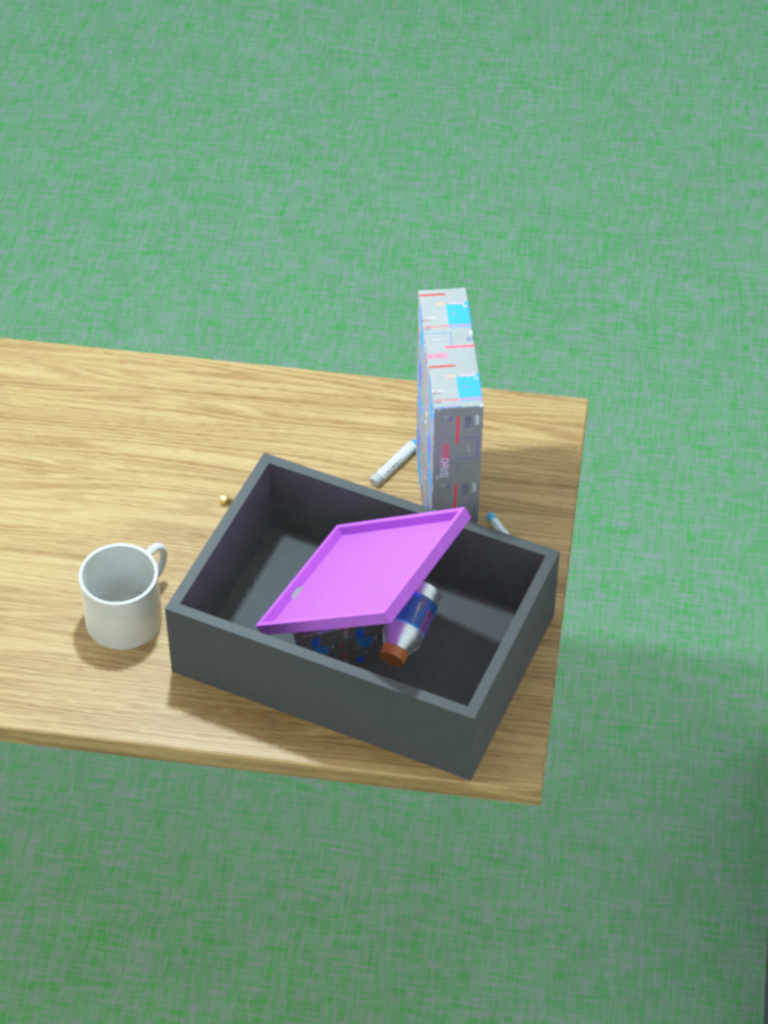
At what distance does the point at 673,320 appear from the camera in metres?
4.208

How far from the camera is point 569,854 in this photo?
3.502 meters

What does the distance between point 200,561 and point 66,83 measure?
2.060 m

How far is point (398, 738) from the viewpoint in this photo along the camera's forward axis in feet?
9.000

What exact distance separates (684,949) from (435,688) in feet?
2.603

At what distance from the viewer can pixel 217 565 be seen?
2.837 metres

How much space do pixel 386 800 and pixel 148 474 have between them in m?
0.762

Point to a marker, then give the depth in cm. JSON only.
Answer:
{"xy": [393, 463], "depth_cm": 303.7}

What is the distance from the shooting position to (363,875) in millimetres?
3478

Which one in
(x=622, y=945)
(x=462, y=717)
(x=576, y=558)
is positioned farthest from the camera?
(x=576, y=558)

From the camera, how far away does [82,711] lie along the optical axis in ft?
9.204

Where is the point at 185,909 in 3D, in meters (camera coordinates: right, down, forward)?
(-0.282, 0.564, 3.441)

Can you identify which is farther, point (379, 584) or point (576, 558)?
point (576, 558)

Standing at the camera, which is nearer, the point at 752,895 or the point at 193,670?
the point at 193,670

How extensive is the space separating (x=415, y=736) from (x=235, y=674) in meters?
0.226

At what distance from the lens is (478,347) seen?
13.665 ft

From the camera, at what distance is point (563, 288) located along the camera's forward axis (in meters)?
4.259

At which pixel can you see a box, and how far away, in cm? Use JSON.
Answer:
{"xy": [448, 403], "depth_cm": 272.8}

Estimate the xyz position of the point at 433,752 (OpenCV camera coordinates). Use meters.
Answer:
(0.056, 0.271, 2.734)
